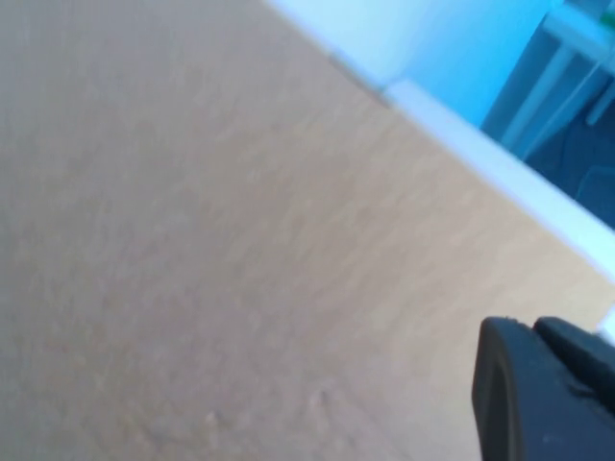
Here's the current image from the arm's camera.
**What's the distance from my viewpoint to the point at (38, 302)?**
0.198 meters

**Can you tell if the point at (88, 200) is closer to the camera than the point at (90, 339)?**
no

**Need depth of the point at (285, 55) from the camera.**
0.323 meters

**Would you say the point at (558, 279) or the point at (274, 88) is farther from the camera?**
the point at (274, 88)

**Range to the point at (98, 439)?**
0.176 meters

